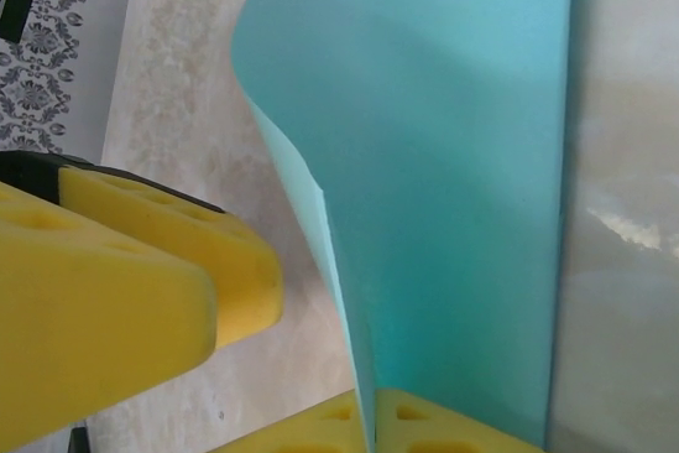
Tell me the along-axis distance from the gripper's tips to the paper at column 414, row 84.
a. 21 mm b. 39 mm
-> b.
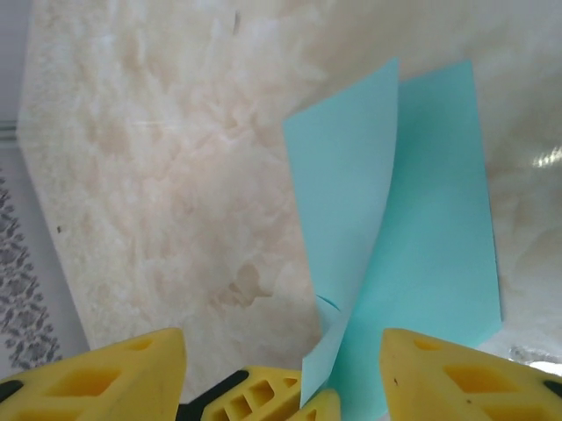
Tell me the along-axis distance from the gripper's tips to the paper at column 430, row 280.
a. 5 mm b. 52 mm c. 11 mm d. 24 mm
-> b.
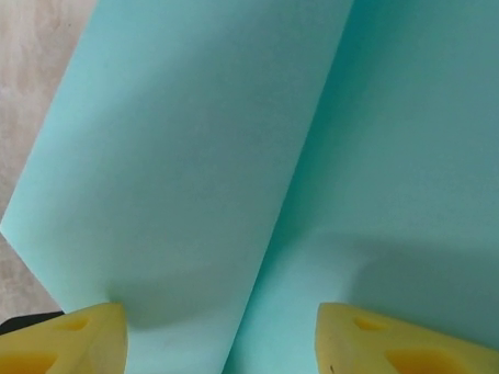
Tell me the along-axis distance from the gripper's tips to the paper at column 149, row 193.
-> 8 mm
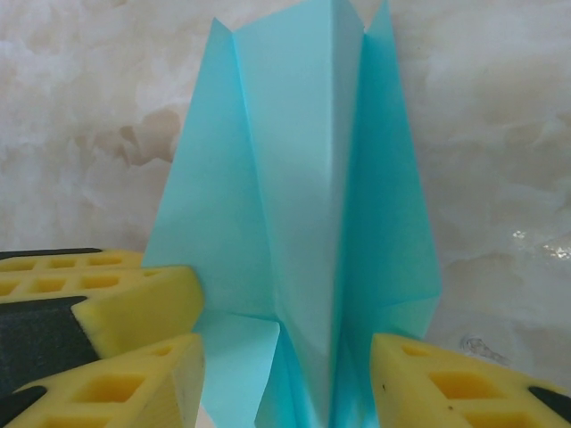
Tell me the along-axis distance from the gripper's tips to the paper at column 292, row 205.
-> 26 mm
